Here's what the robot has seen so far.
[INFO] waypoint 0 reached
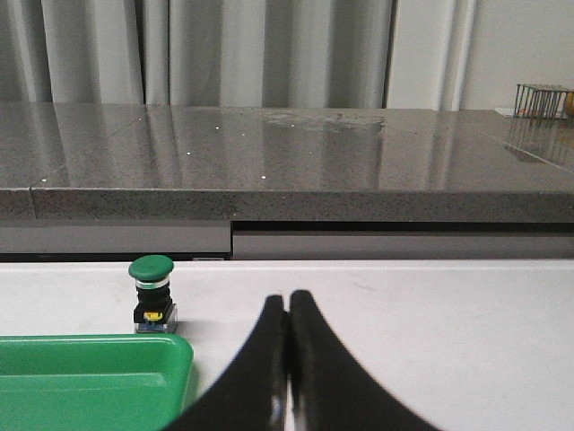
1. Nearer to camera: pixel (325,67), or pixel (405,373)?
Pixel (405,373).
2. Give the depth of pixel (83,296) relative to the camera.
19.1 inches.
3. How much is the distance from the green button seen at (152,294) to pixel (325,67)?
33.0 inches.
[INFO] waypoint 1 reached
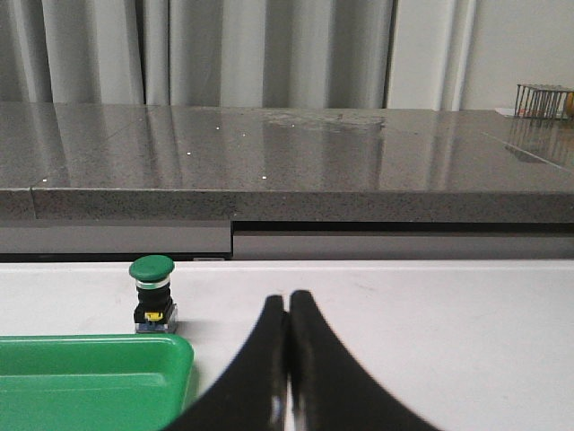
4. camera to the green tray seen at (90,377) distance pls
14.7 inches.
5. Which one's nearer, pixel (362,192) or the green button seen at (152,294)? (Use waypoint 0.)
The green button seen at (152,294).
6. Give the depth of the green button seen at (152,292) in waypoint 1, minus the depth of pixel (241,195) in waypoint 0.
-5.2 inches.
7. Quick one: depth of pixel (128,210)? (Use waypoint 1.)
20.6 inches.
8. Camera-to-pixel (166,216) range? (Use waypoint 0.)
20.8 inches.
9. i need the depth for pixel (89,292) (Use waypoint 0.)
19.4 inches.
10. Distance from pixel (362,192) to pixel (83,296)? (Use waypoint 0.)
13.2 inches.
